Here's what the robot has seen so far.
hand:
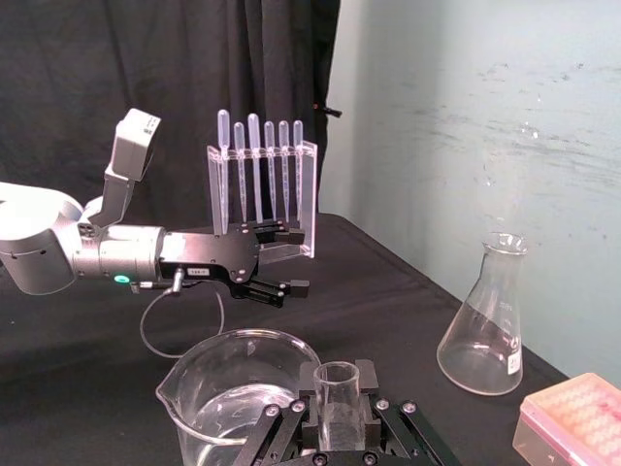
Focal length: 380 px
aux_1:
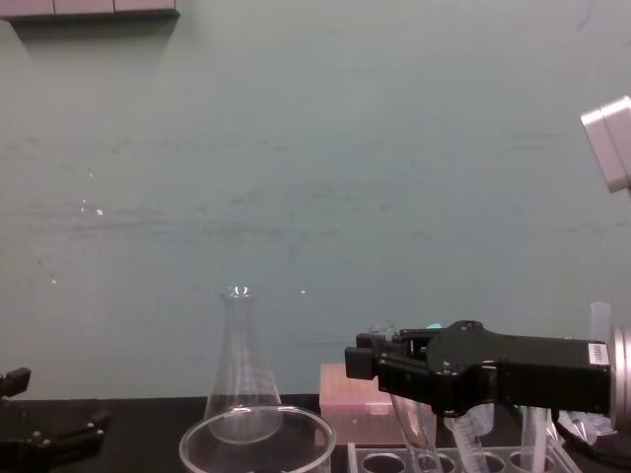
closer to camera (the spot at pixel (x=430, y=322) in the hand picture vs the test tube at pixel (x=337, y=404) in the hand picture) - The test tube at pixel (x=337, y=404) in the hand picture
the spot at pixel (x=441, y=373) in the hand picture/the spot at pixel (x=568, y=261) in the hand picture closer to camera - The spot at pixel (x=441, y=373) in the hand picture
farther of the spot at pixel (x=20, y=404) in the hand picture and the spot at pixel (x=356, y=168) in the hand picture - The spot at pixel (x=356, y=168) in the hand picture
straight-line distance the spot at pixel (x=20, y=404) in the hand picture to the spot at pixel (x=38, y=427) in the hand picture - 4.2 cm
